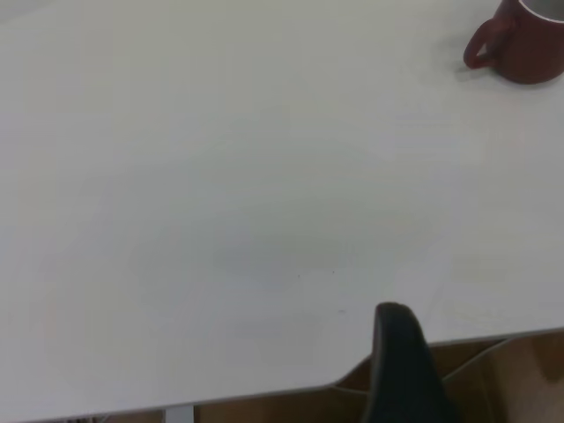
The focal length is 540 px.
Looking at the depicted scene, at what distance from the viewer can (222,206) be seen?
0.524 metres

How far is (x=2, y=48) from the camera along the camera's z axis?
62.3 centimetres

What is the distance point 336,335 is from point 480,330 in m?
0.123

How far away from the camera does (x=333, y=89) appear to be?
1.918 feet

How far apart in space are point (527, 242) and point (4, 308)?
47.5cm

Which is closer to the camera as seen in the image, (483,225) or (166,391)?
(166,391)

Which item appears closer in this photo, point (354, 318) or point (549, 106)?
point (354, 318)

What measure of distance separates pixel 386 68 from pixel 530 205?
211 mm

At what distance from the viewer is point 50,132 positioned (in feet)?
1.863

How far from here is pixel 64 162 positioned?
0.551 m

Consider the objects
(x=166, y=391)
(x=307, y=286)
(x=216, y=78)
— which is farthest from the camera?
(x=216, y=78)

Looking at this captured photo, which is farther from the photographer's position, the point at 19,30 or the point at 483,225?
the point at 19,30

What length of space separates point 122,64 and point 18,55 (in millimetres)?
121

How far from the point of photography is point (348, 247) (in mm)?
502

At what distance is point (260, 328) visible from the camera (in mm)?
471

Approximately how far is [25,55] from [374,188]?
42.0cm

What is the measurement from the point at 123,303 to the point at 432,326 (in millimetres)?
271

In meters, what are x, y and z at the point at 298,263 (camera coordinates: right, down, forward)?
(0.009, 0.042, 0.496)

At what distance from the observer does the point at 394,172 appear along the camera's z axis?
1.760ft

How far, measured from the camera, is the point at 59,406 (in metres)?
0.447

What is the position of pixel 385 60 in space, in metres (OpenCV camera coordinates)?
(0.108, -0.175, 0.601)

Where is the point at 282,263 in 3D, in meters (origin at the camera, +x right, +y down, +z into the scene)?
(-0.005, 0.043, 0.496)

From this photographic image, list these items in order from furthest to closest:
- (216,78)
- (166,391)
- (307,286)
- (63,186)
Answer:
(216,78) → (63,186) → (307,286) → (166,391)
